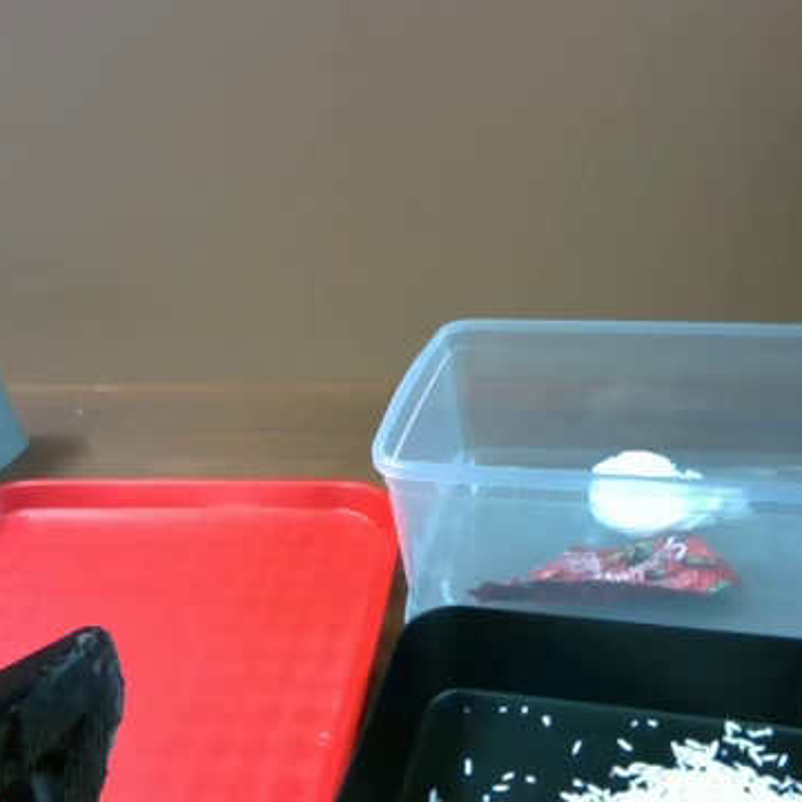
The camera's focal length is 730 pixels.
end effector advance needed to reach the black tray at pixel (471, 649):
0.168 m
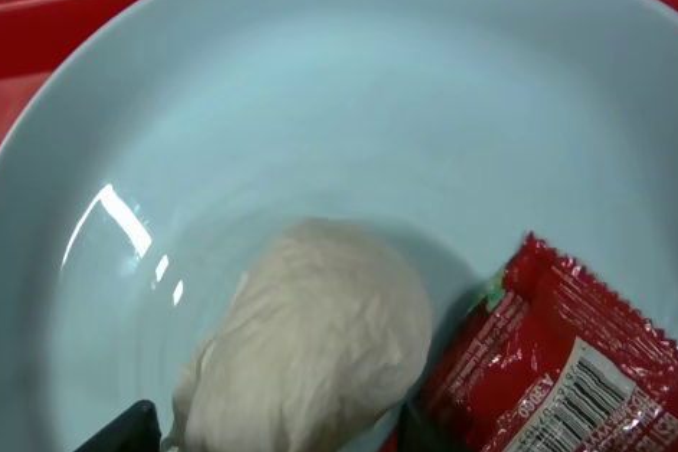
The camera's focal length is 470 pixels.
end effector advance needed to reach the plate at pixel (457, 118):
0.033 m
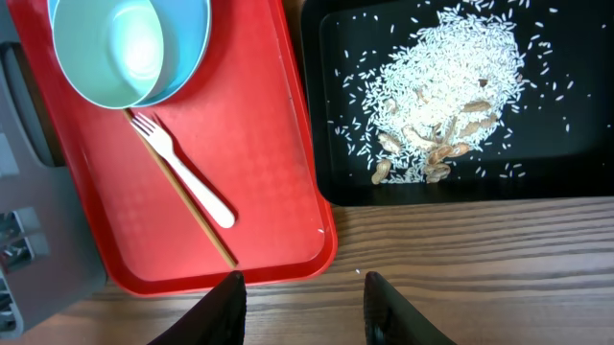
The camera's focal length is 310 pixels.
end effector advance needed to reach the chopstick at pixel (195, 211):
0.231 m
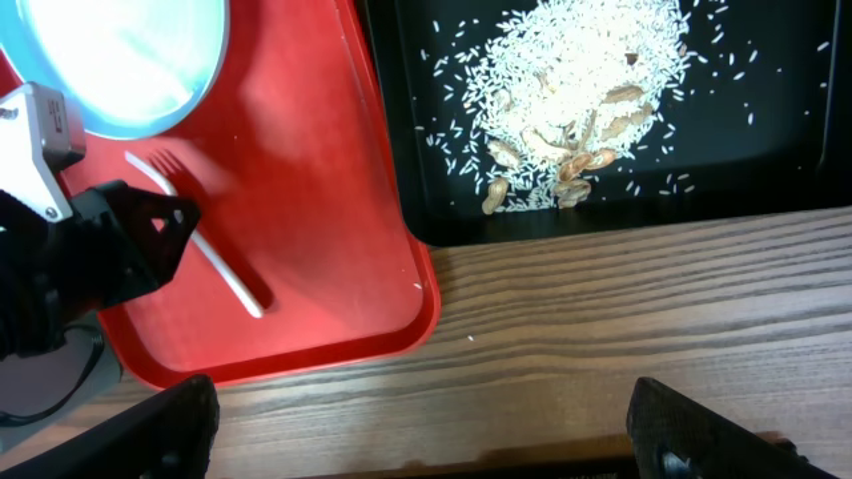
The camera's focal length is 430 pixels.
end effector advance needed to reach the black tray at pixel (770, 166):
0.189 m
